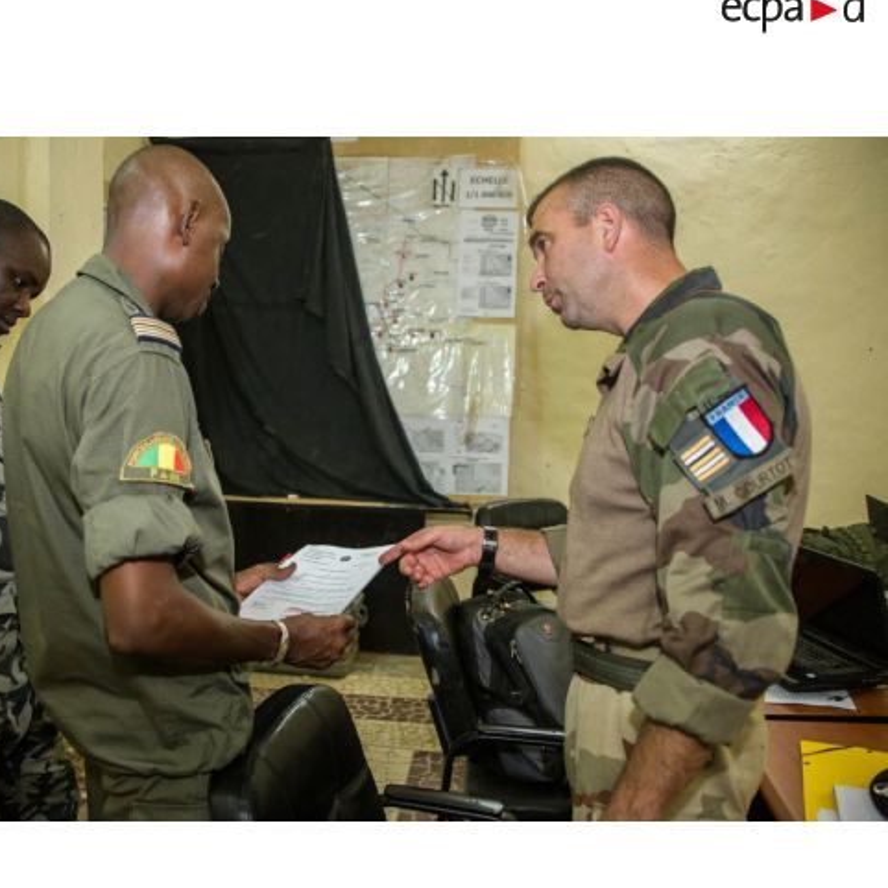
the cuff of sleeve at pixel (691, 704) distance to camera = 143.0cm.
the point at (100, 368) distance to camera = 149.4cm.
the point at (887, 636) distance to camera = 207.3cm.
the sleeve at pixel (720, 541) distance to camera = 143.2cm.
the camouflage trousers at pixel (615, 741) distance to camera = 165.1cm.
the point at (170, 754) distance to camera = 160.4cm.
